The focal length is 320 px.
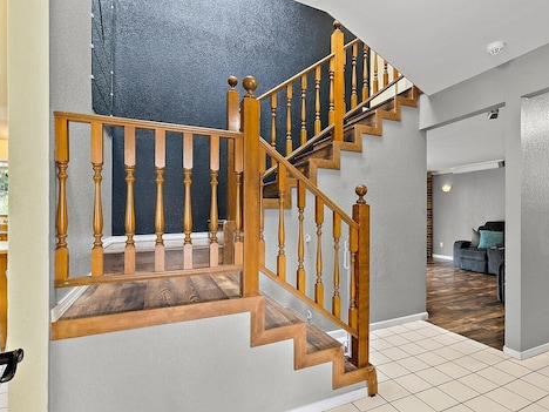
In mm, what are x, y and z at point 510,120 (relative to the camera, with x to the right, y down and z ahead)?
(2129, -771, 2697)

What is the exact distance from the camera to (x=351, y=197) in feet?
11.0

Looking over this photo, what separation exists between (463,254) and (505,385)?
17.0 ft

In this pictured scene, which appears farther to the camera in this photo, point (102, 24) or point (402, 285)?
point (402, 285)

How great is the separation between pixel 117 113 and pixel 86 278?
2488 millimetres

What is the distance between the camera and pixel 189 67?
406 cm

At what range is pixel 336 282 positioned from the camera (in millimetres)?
2347

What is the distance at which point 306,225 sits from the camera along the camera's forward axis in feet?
10.5

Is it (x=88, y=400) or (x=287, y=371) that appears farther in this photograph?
(x=287, y=371)

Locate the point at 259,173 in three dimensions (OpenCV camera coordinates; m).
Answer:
(-0.07, -0.19, 1.96)

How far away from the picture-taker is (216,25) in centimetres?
420

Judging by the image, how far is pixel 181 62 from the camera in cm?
403

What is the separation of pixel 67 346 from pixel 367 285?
177cm

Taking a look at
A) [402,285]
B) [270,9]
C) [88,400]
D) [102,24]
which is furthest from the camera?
[270,9]

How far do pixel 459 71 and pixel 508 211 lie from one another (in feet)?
4.59

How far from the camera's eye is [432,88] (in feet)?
10.9

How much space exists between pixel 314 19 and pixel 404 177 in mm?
2759

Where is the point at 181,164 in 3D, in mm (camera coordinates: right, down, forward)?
(-1038, -468, 3888)

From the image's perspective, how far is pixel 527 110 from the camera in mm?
2638

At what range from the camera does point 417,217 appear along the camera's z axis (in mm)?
3622

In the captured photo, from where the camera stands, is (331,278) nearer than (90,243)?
No

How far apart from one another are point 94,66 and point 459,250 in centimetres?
735

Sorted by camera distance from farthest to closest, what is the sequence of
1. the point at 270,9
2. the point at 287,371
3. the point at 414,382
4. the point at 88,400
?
1. the point at 270,9
2. the point at 414,382
3. the point at 287,371
4. the point at 88,400
